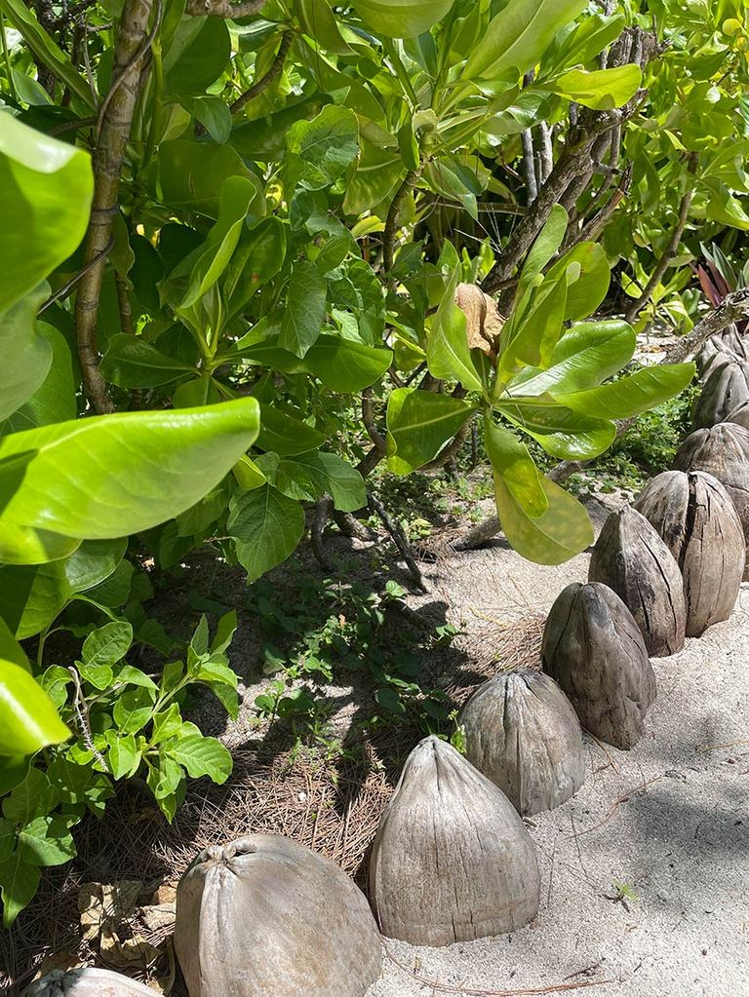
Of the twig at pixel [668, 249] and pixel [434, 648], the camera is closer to pixel [434, 648].
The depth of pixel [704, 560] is two hundred one centimetres.
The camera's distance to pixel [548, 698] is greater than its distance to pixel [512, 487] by twenty-eight centimetres.
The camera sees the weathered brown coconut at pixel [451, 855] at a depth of one hundred forty-nine centimetres.
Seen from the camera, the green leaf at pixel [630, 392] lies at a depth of one hundred thirty-eight centimetres.
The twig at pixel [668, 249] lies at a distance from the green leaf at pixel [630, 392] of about ninety-five centimetres.
